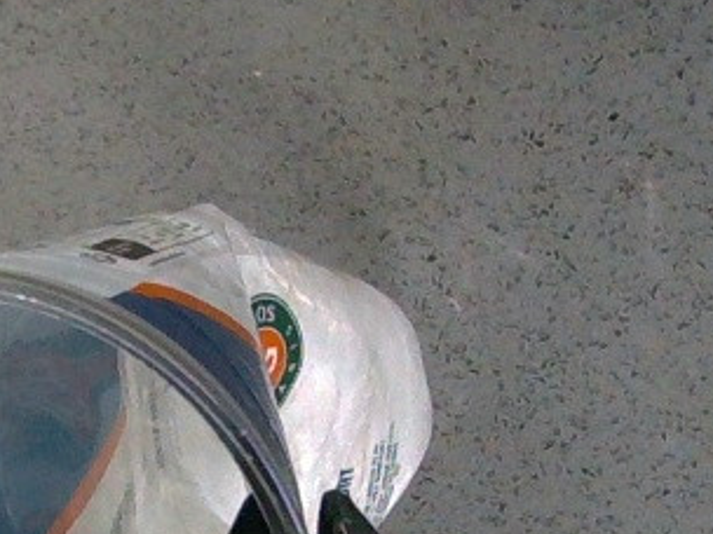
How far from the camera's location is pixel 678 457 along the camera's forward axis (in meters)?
0.300

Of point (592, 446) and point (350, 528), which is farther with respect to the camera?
point (592, 446)

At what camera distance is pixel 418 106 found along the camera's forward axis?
31.6 centimetres

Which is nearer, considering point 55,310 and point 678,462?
point 55,310

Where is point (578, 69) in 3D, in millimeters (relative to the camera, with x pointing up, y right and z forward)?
(60, 66, 303)

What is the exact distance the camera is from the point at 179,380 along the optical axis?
0.084 metres

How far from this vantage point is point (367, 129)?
320 millimetres

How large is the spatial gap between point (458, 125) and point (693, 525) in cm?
14.3

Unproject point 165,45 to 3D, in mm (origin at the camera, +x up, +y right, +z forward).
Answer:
(80, -69, 336)

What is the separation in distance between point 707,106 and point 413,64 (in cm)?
8.7

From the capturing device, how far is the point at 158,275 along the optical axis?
101mm

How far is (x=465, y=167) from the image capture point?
1.024 feet

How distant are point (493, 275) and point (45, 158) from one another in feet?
0.570

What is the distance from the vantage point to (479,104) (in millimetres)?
311

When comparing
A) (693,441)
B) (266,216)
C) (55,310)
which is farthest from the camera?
(266,216)

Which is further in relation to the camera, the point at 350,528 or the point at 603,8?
the point at 603,8

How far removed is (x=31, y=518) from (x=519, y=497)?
0.690 ft

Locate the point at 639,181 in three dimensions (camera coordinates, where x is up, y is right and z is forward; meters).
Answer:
(0.025, 0.083, 0.300)

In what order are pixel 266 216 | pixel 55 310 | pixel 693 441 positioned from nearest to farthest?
1. pixel 55 310
2. pixel 693 441
3. pixel 266 216

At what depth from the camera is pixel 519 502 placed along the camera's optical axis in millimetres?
312

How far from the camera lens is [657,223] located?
0.299 meters

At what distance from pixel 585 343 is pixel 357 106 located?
0.347 feet

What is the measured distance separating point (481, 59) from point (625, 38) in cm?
4.2
